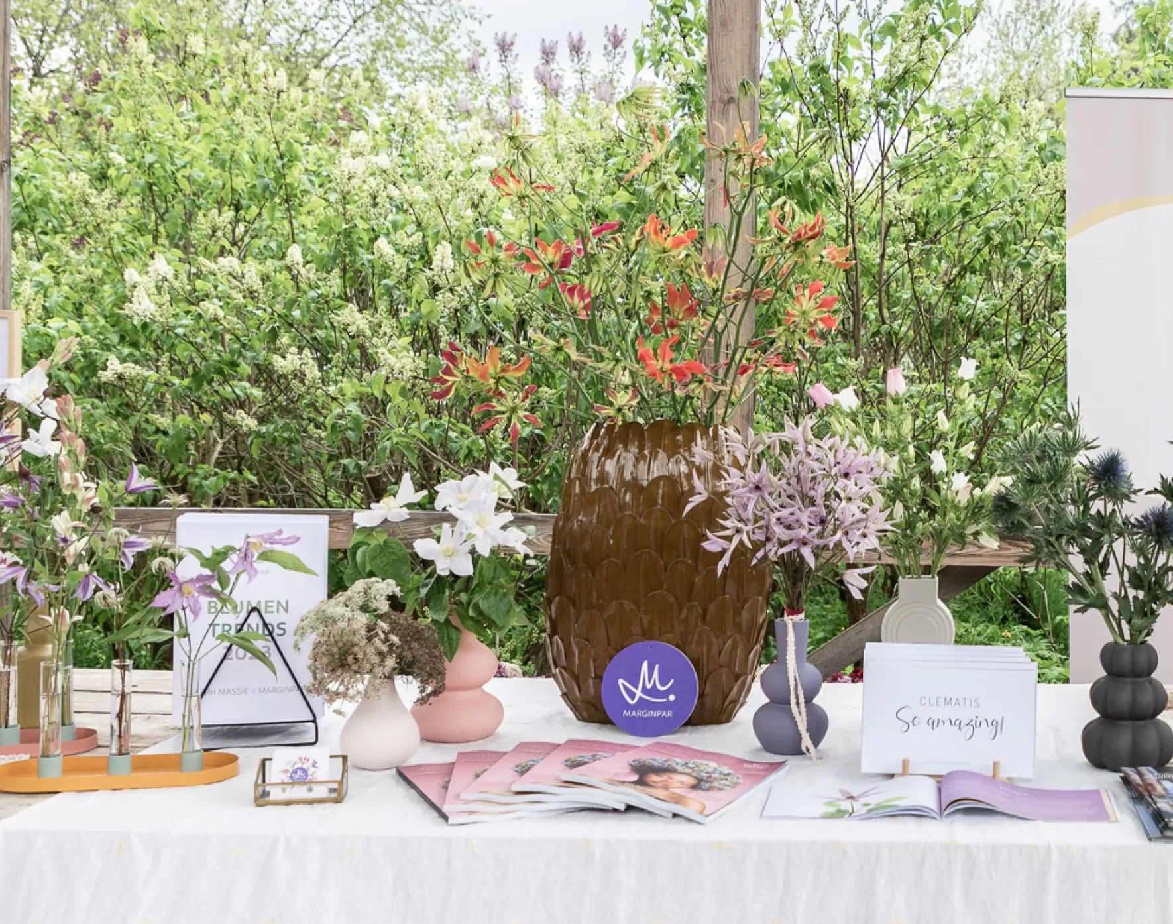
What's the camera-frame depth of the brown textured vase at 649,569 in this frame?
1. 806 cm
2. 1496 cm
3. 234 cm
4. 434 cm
3
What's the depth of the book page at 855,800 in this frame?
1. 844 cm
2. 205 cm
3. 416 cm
2
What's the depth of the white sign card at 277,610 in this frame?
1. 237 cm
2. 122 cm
1
